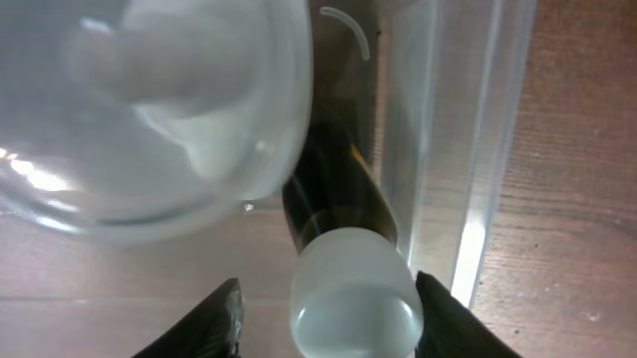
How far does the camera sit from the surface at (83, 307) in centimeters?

22.0

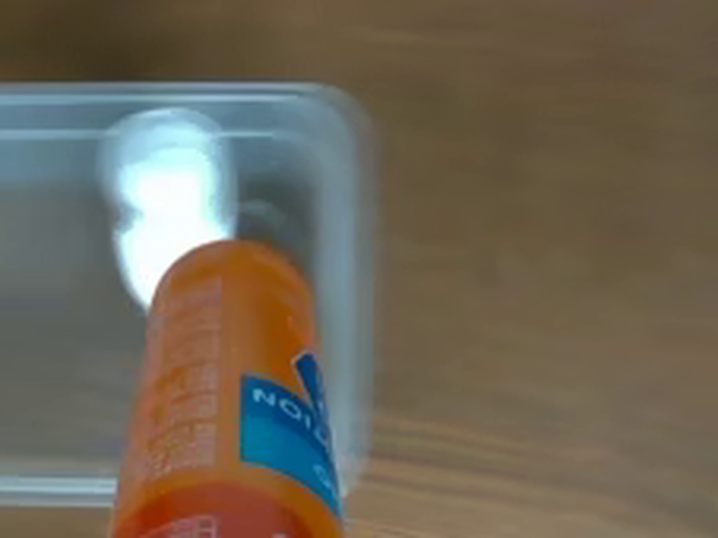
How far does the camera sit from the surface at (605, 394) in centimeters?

42.2

